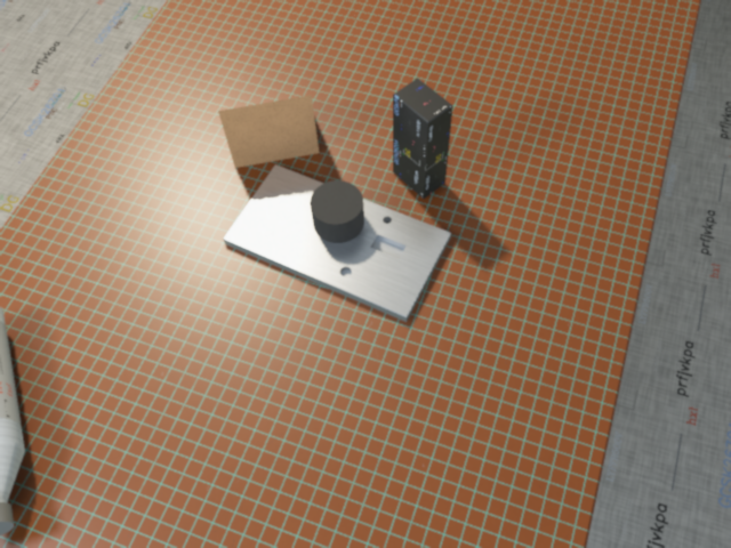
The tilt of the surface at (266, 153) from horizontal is 90 degrees.
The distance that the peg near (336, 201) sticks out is 1 inch.
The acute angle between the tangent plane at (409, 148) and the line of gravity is 0 degrees.
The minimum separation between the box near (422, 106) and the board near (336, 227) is 1 inch.
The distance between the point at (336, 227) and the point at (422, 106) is 4 inches.
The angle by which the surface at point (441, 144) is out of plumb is 0 degrees.
